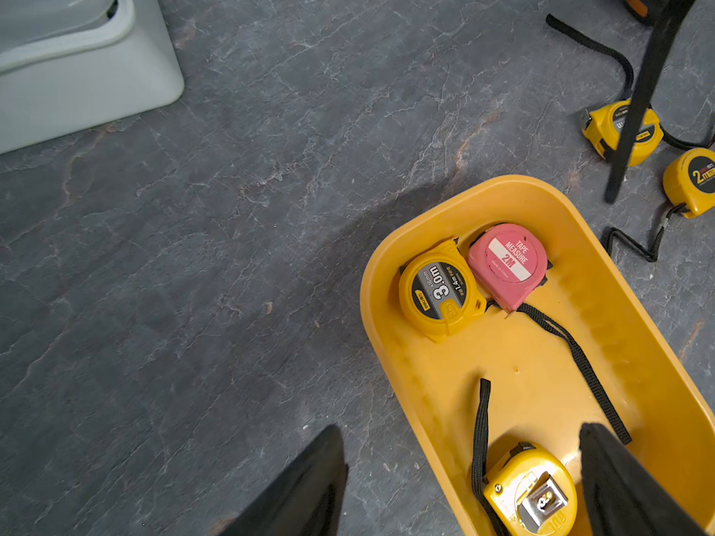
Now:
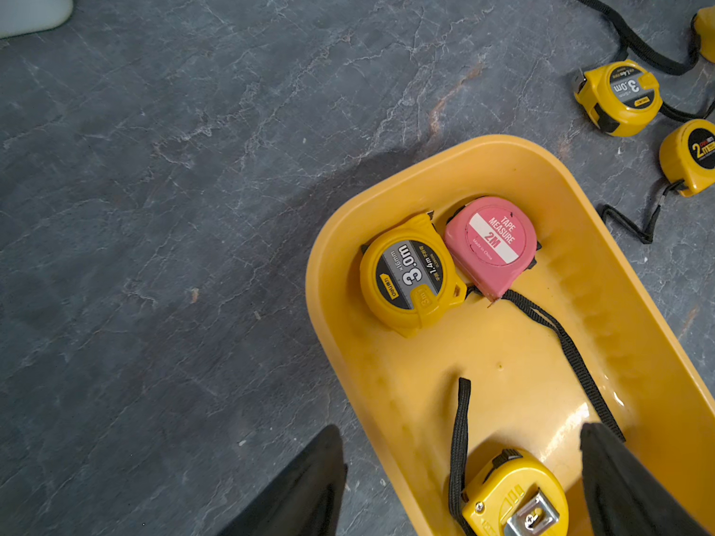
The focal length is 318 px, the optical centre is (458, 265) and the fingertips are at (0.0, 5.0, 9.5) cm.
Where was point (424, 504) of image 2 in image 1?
[454, 482]
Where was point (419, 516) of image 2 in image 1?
[452, 491]
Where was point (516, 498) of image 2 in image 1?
[530, 483]
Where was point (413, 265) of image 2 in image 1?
[441, 282]
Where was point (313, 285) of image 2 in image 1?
[366, 299]
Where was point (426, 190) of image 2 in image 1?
[453, 220]
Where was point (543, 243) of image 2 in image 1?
[554, 263]
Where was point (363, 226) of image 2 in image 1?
[402, 251]
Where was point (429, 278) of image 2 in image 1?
[455, 293]
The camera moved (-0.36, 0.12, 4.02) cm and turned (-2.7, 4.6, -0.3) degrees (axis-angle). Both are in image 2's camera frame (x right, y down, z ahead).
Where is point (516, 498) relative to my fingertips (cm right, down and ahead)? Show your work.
Match in image 1: (530, 483)
Lens distortion: small
With the camera's turn undone = (530, 483) rotated by (2.7, -4.6, 0.3) degrees = (501, 459)
Disparity in y = 459 - 498 = -39 px
Pixels from centre = 459 - 265 = 194 px
Depth = (focal length * move down - pixels from centre * move ahead) / disparity = (318 * 0.12 - 194 * 4.02) / (-39) = (38.16 - 779.88) / (-39) = -741.72 / (-39) = 19.0 cm
Right of the camera ~ 3.5 cm
Down from the camera ~ 13.1 cm
From the fingertips = (right, down, depth) - fingertips = (3.5, 13.1, 19.0) - (0.0, 5.0, 9.5) = (3.5, 8.1, 9.5) cm
Would closing now pinch that exact spot? no
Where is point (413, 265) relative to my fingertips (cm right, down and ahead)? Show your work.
Match in image 1: (441, 282)
Lens distortion: small
With the camera's turn undone = (441, 282) rotated by (2.7, -4.6, 0.3) degrees = (415, 267)
Disparity in x = 415 - 413 = 2 px, too small to triangulate
Estimated depth ~ 19.4 cm
Right of the camera = (x - centre x) * depth / focal length = (413 - 458) * 19.4 / 318 = -2.7 cm
Down from the camera = (y - centre y) * depth / focal length = (265 - 265) * 19.4 / 318 = 0.0 cm
From the fingertips = (right, down, depth) - fingertips = (-2.7, 0.0, 19.4) - (0.0, 5.0, 9.5) = (-2.7, -5.0, 9.9) cm
Would closing now pinch that exact spot? no
